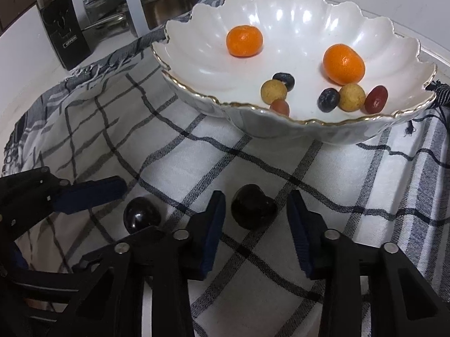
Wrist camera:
Question: How does the dark fruit located at [253, 209] compare with the white scalloped bowl located at [220, 84] in distance from the camera? Select farther or closer.
A. farther
B. closer
Answer: B.

Question: To end up at the small yellow round fruit located at [352, 93], should the dark fruit located at [253, 209] be nudged left or right?
A. right
B. left
Answer: A.

Question: With respect to the white scalloped bowl located at [220, 84], is the small yellow round fruit located at [352, 93] on the right or the left as seen in the photo?
A. left
B. right
Answer: B.

Question: In the image, to move the dark fruit located at [253, 209] to the small yellow round fruit located at [352, 93], is the direction down or up?
A. down
B. up
Answer: B.

